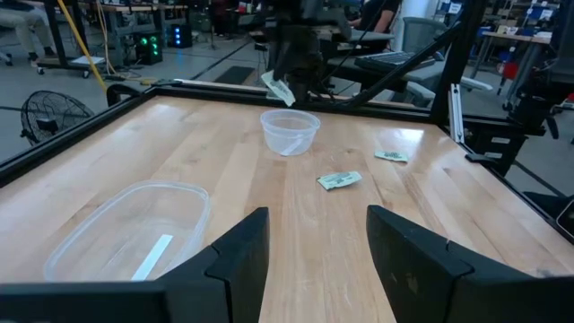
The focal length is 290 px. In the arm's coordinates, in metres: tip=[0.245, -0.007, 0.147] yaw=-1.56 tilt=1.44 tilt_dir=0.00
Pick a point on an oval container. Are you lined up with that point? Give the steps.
Oval container: at (134, 234)
Where the gripper would land if lowered vertically: below the picture
Offset right in the picture ≈ -0.162 m
Offset up in the picture ≈ 0.156 m
Picture right, in the arm's axes = (cos(yaw), sin(yaw)) = (cos(-1.56), sin(-1.56)) = (0.011, -1.000)
Picture up, in the arm's axes = (-sin(yaw), cos(yaw)) = (1.000, 0.011)
Move = offset right × picture right + offset up × picture up = -0.162 × (0.011, -1.000) + 0.156 × (1.000, 0.011) = (0.154, 0.164) m
Goal = tip + move = (0.245, -0.007) + (0.154, 0.164) = (0.399, 0.157) m
Length of the move = √(0.154² + 0.164²) = 0.225 m
Lined up (within 0.02 m)? 0.225 ≥ 0.02, so no
